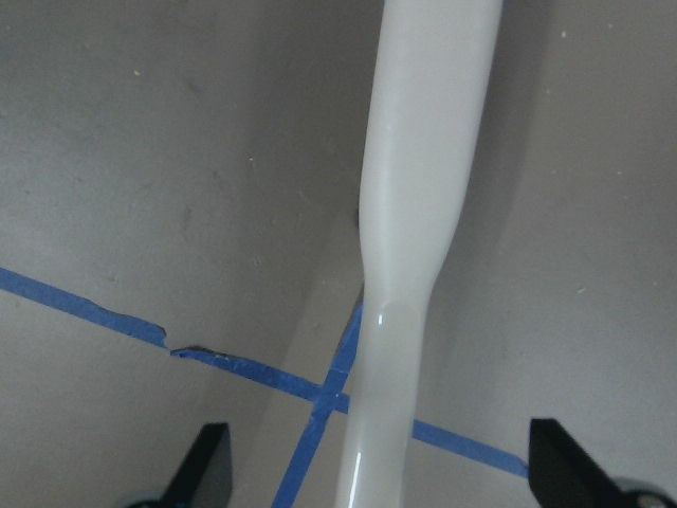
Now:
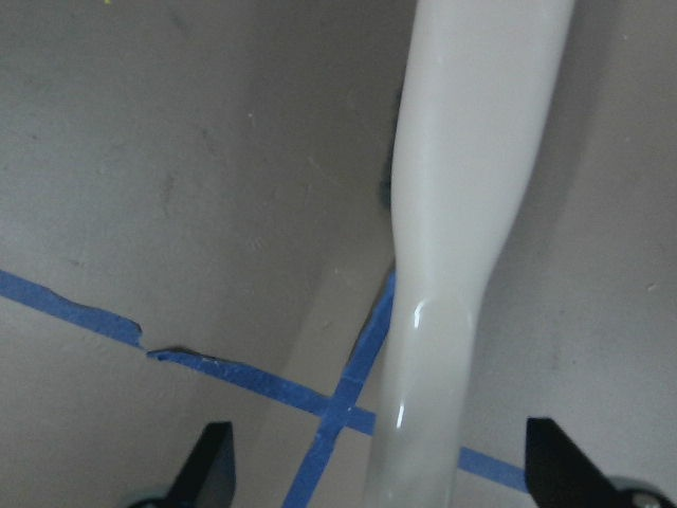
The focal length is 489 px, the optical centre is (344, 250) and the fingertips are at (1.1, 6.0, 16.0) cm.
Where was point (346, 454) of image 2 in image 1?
[335, 434]
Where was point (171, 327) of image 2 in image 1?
[190, 330]
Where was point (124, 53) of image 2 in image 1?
[151, 112]
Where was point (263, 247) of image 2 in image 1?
[264, 263]
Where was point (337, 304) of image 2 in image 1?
[325, 308]
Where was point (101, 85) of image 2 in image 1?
[132, 138]
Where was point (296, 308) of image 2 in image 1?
[292, 312]
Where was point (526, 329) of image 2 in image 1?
[479, 326]
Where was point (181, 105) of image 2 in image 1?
[196, 152]
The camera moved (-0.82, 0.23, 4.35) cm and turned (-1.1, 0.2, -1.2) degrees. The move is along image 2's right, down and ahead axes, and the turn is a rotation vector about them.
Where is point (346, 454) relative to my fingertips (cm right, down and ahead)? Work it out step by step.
Same point in image 1: (335, 434)
Lens distortion: small
Corrected for the turn = (335, 434) rotated by (1.1, -0.2, 1.2) degrees = (330, 423)
Shift in y = 423 - 454 = -31 px
Pixels from centre = 423 - 250 = 173 px
Depth = (focal length × move down - pixels from centre × move ahead) / shift = (489 × 0.23 - 173 × 4.35) / (-31) = (112.47 - 752.55) / (-31) = -640.08 / (-31) = 20.6 cm
Right of the camera = (x - centre x) × depth / focal length = (346 - 344) × 20.6 / 489 = 0.1 cm
Down from the camera = (y - centre y) × depth / focal length = (454 - 250) × 20.6 / 489 = 8.6 cm
From the fingertips = (right, down, depth) - fingertips = (0.1, 8.6, 20.6) - (1.1, 6.0, 16.0) = (-1.0, 2.6, 4.6) cm
Is that point where the fingertips would close? no
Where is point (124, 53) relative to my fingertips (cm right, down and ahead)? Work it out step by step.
Same point in image 1: (151, 112)
Lens distortion: small
Corrected for the turn = (151, 112) rotated by (1.1, -0.2, 1.2) degrees = (151, 98)
Shift in y = 98 - 53 = 45 px
Pixels from centre = 98 - 250 = -152 px
Depth = (focal length × move down - pixels from centre × move ahead) / shift = (489 × 0.23 - (-152) × 4.35) / 45 = (112.47 - (-661.2)) / 45 = 773.67 / 45 = 17.2 cm
Right of the camera = (x - centre x) × depth / focal length = (124 - 344) × 17.2 / 489 = -7.7 cm
Down from the camera = (y - centre y) × depth / focal length = (53 - 250) × 17.2 / 489 = -6.9 cm
From the fingertips = (right, down, depth) - fingertips = (-7.7, -6.9, 17.2) - (1.1, 6.0, 16.0) = (-8.8, -12.9, 1.2) cm
Is that point where the fingertips would close? no
